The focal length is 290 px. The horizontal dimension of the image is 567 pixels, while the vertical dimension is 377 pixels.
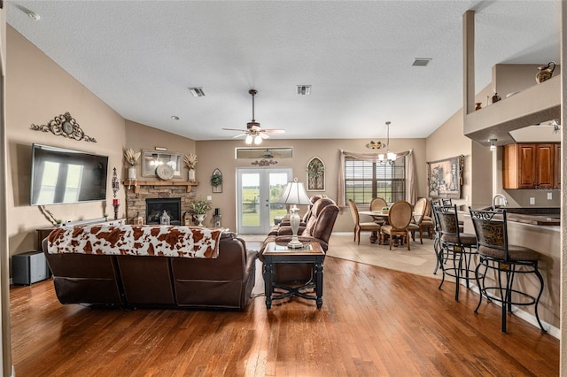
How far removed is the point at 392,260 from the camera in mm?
5148

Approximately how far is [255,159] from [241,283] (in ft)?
18.3

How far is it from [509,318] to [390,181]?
5513 millimetres

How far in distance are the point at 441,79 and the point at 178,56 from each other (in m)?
4.25

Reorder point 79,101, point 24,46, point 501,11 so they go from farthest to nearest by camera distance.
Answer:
point 79,101 > point 24,46 > point 501,11

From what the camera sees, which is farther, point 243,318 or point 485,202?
point 485,202

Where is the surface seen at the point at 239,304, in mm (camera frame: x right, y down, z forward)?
(-446, 1186, 2979)

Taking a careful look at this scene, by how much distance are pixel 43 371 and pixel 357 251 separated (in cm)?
498

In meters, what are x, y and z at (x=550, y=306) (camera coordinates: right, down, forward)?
(2.39, 1.06, 2.62)

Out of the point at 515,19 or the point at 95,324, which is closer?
the point at 95,324

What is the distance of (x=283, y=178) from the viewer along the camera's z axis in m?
8.16

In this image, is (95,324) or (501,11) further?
(501,11)

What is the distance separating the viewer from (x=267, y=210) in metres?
8.20

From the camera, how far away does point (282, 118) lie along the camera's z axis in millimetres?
6641

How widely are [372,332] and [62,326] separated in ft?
9.47

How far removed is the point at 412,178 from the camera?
26.0ft

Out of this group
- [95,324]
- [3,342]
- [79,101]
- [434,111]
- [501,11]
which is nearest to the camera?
[3,342]

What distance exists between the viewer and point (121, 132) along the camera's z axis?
21.8 ft

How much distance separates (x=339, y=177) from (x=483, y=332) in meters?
5.63

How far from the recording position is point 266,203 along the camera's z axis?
820 cm

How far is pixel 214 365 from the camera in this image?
2139 mm

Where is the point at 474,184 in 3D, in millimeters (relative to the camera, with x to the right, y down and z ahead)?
(3899, -81, 5977)

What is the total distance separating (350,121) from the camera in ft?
22.7
